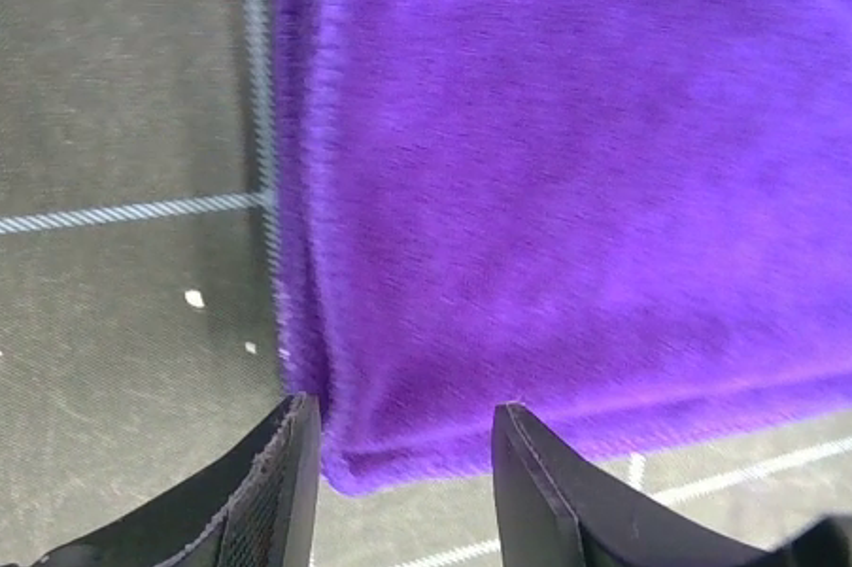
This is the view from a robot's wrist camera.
The approach-axis offset between the TCP and the purple towel at column 652, row 150 is 6.9 centimetres.
To bring the tool in line with the purple towel at column 652, row 150, nudge it right.
